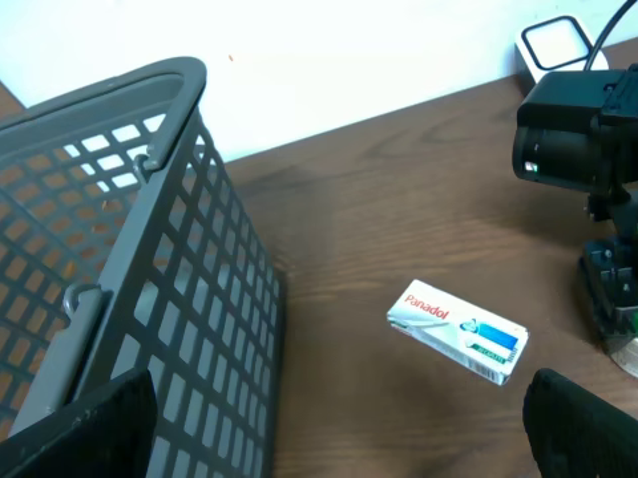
The camera sees the surface at [366, 452] at a depth of 37 cm.
The range from the camera to the surface at [190, 286] is 29 cm.
Along the camera's viewing axis, the surface at [390, 296] is 47 cm out.
Measured from the camera, the surface at [403, 64] is 65 cm away.
